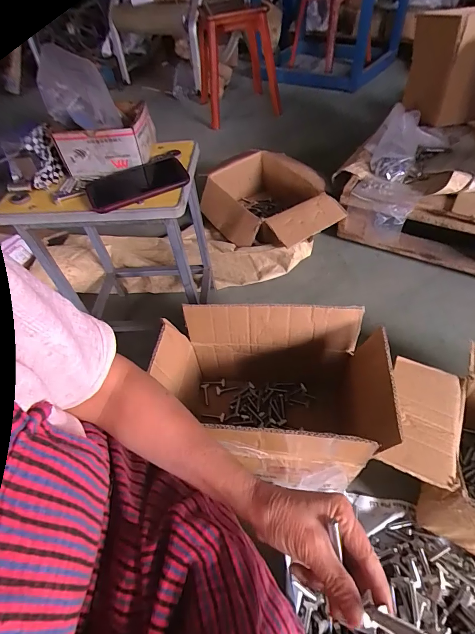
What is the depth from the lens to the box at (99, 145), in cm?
62.1
